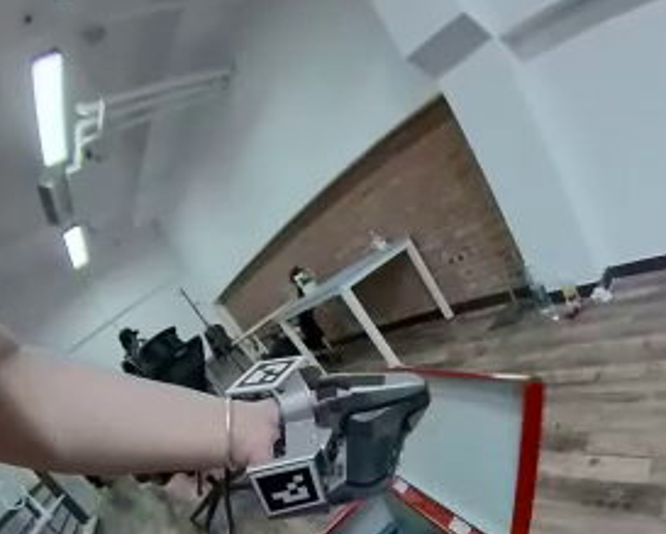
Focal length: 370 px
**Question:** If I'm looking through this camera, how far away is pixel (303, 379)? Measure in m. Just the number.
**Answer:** 0.35

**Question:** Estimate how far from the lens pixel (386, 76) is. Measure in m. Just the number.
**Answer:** 2.29

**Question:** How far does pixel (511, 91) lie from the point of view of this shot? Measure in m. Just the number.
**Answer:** 1.68

